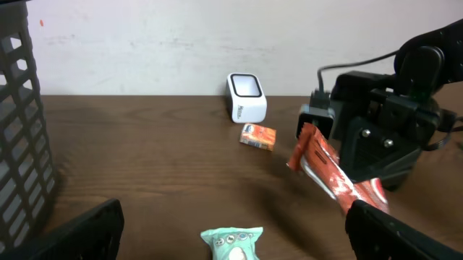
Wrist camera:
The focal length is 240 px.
<question>Straight-line distance, the teal packet @ (230, 241) to the small orange packet @ (257, 136)? Say it as you would aloud.</question>
<answer>Two hundred fifty-five millimetres.</answer>
<question>What distance is the teal packet @ (230, 241) from the camera at? Say it as you would aloud.</question>
<answer>Three hundred four millimetres.</answer>
<question>At what distance from the camera does the small orange packet @ (257, 136) appear? Say it as you would aloud.</question>
<answer>Five hundred fifteen millimetres.</answer>
